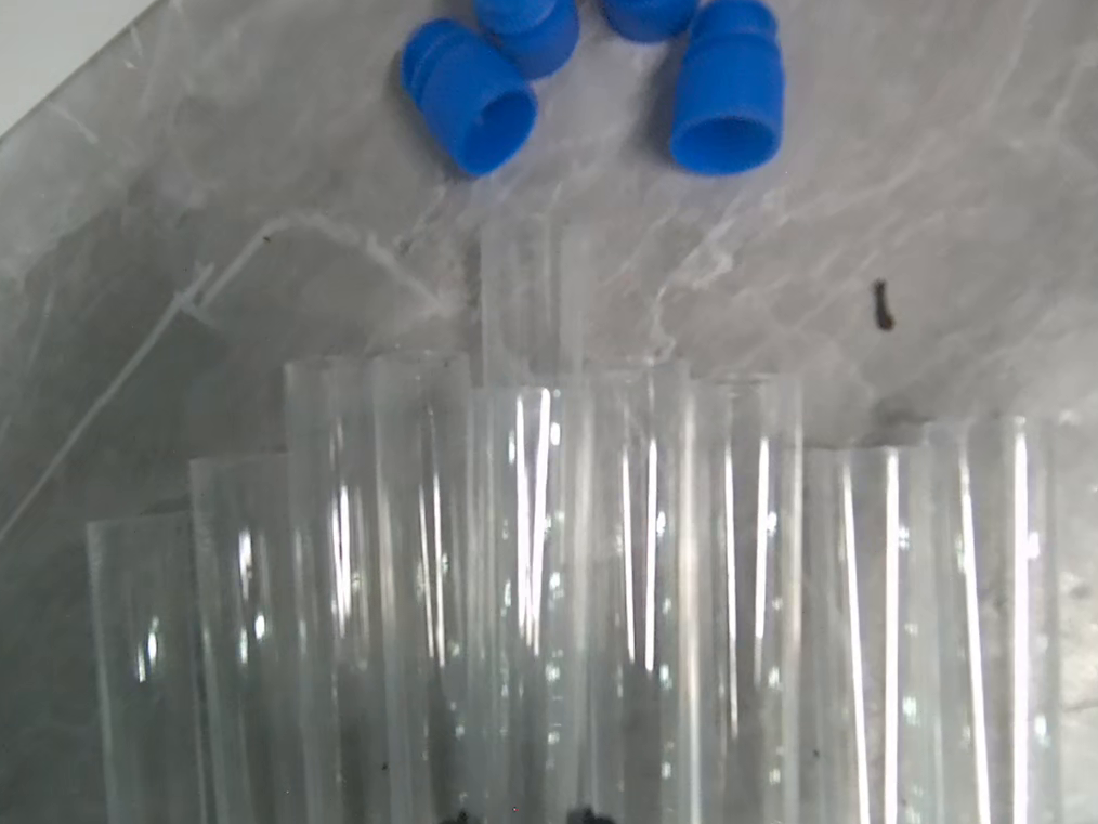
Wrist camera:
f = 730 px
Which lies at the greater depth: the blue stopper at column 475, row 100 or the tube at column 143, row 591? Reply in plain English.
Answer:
That's the tube.
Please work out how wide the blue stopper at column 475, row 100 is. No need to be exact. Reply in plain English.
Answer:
Maybe 15 mm.
